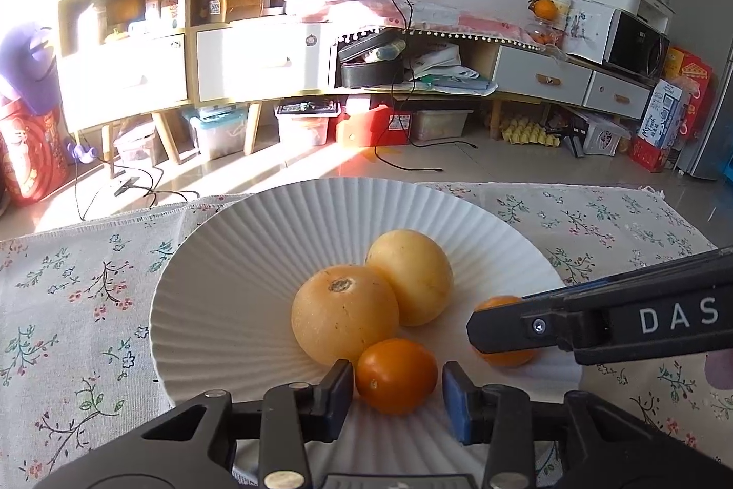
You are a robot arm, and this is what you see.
<question>In this photo, which way must the small orange at (396,375) travel vertically to reach the plate at (216,301): up or down?</question>
<answer>up</answer>
<question>Looking at this image, is the small orange at (396,375) narrow enough for a gripper whose fingers open to 1.5 centimeters? Reply YES or NO.</question>
<answer>NO</answer>
<question>The plate at (216,301): which way does the small orange at (396,375) have to move to get there, right or left?</question>
<answer>left</answer>
